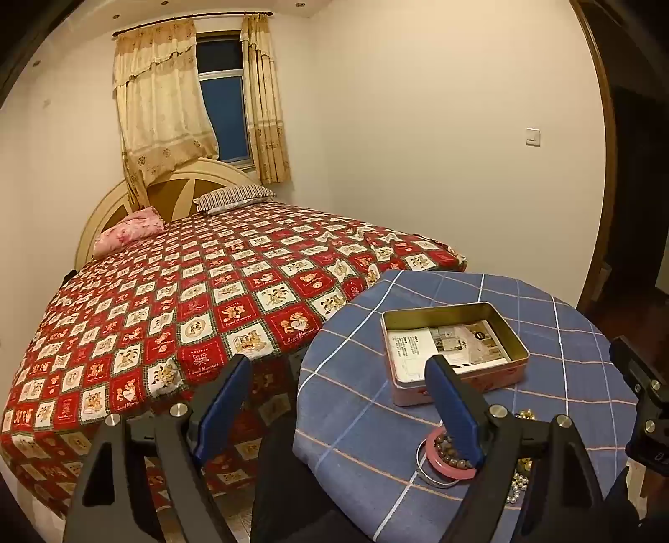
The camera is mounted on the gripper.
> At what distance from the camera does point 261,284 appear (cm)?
Its depth is about 60.0 cm.
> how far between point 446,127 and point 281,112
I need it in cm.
Estimated: 151.9 cm.
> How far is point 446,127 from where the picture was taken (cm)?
It's 130.0 cm away.
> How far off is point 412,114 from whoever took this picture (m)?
Estimated at 1.450 m.
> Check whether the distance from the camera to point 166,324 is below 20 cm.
no
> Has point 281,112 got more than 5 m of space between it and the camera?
no
